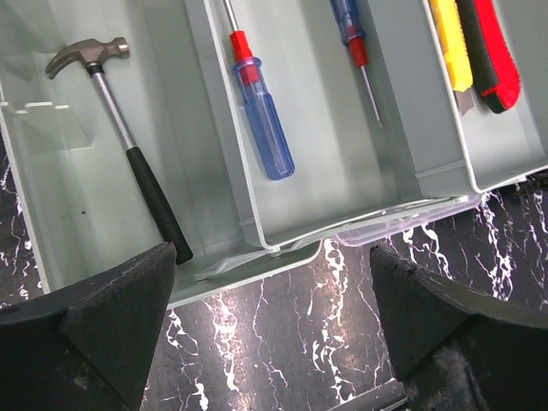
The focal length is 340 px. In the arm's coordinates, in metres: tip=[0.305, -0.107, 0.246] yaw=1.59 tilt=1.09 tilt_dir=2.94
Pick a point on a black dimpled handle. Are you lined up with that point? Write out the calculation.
Black dimpled handle: at (155, 199)
Where the gripper would land, going straight down: (192, 261)
Gap right in the picture ≈ -0.043 m
Gap up in the picture ≈ 0.062 m
Picture right, in the arm's axes = (cos(yaw), sin(yaw)) = (cos(1.59), sin(1.59)) = (-0.019, 1.000)
Picture up, in the arm's axes = (-sin(yaw), cos(yaw)) = (-1.000, -0.019)
Move = gap right × picture right + gap up × picture up = -0.043 × (-0.019, 1.000) + 0.062 × (-1.000, -0.019) = (-0.061, -0.044) m
Goal = tip + move = (0.305, -0.107) + (-0.061, -0.044) = (0.244, -0.151) m
Length of the move = √((-0.061)² + (-0.044)²) = 0.075 m
Lined up (within 0.02 m)? 0.075 ≥ 0.02, so no
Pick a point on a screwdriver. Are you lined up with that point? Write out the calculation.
Screwdriver: at (263, 119)
Where the gripper would land, going straight down: (192, 261)
Gap right in the picture ≈ 0.027 m
Gap up in the picture ≈ 0.107 m
Picture right, in the arm's axes = (cos(yaw), sin(yaw)) = (cos(1.59), sin(1.59)) = (-0.019, 1.000)
Picture up, in the arm's axes = (-sin(yaw), cos(yaw)) = (-1.000, -0.019)
Move = gap right × picture right + gap up × picture up = 0.027 × (-0.019, 1.000) + 0.107 × (-1.000, -0.019) = (-0.108, 0.025) m
Goal = tip + move = (0.305, -0.107) + (-0.108, 0.025) = (0.197, -0.082) m
Length of the move = √((-0.108)² + 0.025²) = 0.111 m
Lined up (within 0.02 m)? 0.111 ≥ 0.02, so no
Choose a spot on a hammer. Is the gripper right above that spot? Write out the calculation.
Hammer: at (90, 51)
Where the gripper would land, going straight down: (192, 261)
Gap right in the picture ≈ -0.115 m
Gap up in the picture ≈ 0.204 m
Picture right, in the arm's axes = (cos(yaw), sin(yaw)) = (cos(1.59), sin(1.59)) = (-0.019, 1.000)
Picture up, in the arm's axes = (-sin(yaw), cos(yaw)) = (-1.000, -0.019)
Move = gap right × picture right + gap up × picture up = -0.115 × (-0.019, 1.000) + 0.204 × (-1.000, -0.019) = (-0.202, -0.119) m
Goal = tip + move = (0.305, -0.107) + (-0.202, -0.119) = (0.103, -0.226) m
Length of the move = √((-0.202)² + (-0.119)²) = 0.234 m
Lined up (within 0.02 m)? 0.234 ≥ 0.02, so no
